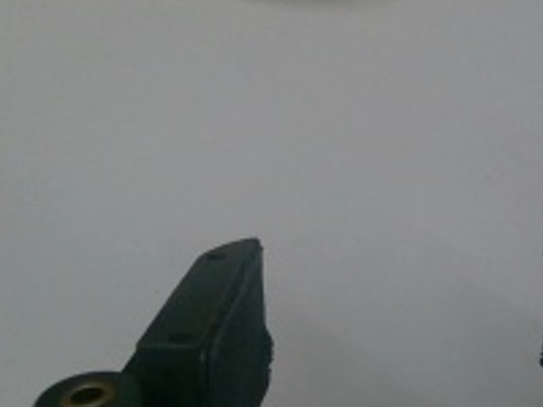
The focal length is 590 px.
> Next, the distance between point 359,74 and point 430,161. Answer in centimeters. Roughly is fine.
My estimate is 5 cm.
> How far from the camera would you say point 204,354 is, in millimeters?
I'd estimate 69 mm.
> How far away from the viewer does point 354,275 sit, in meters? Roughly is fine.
Close to 0.16 m.
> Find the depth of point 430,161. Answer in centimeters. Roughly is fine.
Somewhere near 19 cm.
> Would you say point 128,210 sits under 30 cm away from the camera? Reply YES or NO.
YES
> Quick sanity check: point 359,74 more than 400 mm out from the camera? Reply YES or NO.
NO
